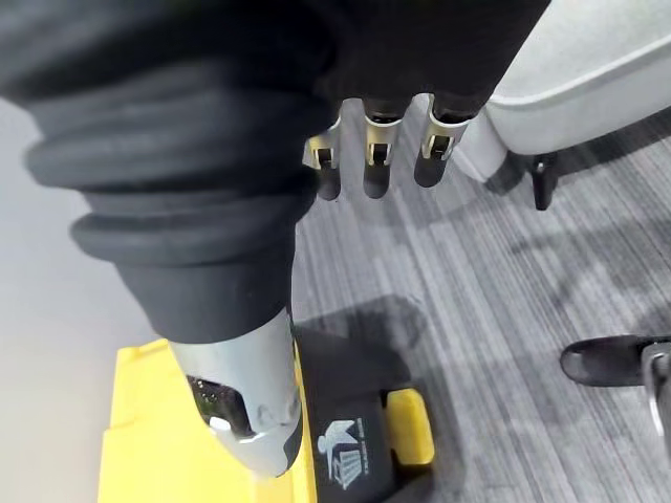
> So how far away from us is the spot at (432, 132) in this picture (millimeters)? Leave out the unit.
139
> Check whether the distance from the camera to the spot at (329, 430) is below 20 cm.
nope
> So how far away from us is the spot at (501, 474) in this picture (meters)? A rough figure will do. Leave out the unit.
0.50
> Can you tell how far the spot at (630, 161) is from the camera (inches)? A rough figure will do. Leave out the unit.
20
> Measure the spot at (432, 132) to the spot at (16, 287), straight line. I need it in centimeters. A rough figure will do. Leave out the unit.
58
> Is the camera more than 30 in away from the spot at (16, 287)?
nope
